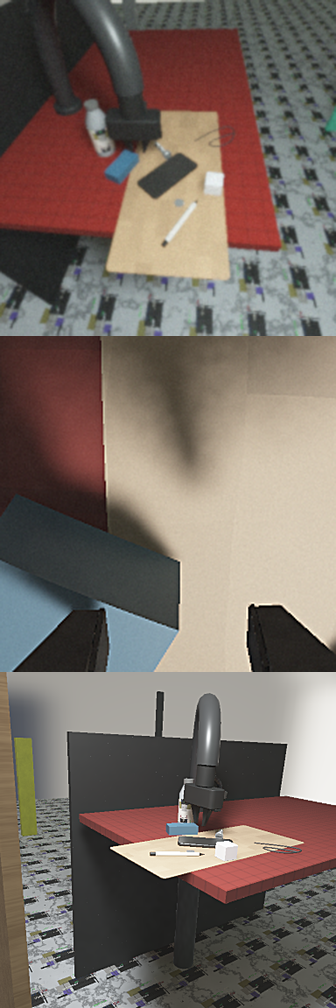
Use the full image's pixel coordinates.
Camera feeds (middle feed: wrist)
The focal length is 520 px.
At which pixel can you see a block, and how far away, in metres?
(40,590), 0.095 metres

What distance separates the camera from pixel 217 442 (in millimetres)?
107

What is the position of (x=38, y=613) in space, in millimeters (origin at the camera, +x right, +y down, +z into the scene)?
(-25, 21, 97)

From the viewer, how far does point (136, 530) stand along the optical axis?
117mm

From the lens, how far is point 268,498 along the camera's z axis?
11.2 centimetres

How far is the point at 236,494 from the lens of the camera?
112mm

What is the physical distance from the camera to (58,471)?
11.2 centimetres

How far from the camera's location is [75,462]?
11.1cm

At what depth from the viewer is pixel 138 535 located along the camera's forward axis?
0.12 m

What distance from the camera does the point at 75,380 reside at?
10.3 centimetres
